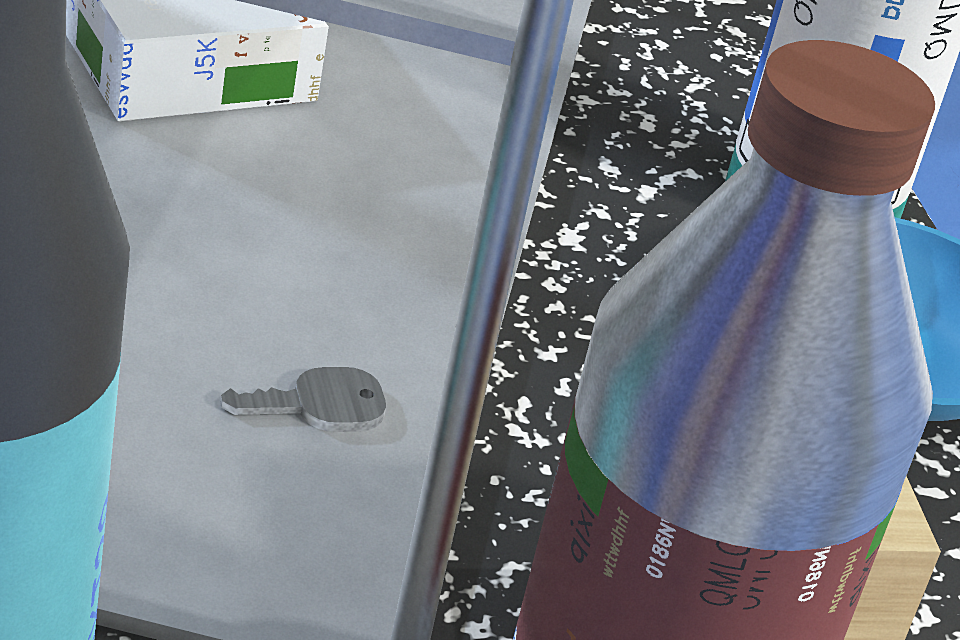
In this photo, does the surface at <527, 605> lie less than 67 cm from the point the shot was taken from?
Options: No | Yes
Answer: Yes
Which has the lower depth value, the key located at <319, 400> or the bottle located at <751, 384>?
Options: the key | the bottle
Answer: the bottle
Compare the depth of the surface at <93, 599> and the surface at <167, 221>. Which is farther?
Options: the surface at <167, 221> | the surface at <93, 599>
Answer: the surface at <167, 221>
Okay, the surface at <772, 371> versus the surface at <256, 9>: which one's closer to the camera?
Options: the surface at <772, 371> | the surface at <256, 9>
Answer: the surface at <772, 371>
The surface at <106, 536> and the surface at <110, 77>: which of them is farther from the lens?
Options: the surface at <110, 77> | the surface at <106, 536>
Answer: the surface at <110, 77>
I'd like to know the distance between the surface at <93, 599> and the key located at <319, 400>.
Options: 14.9 cm | 42.6 cm | 72.1 cm | 25.2 cm
Answer: 14.9 cm
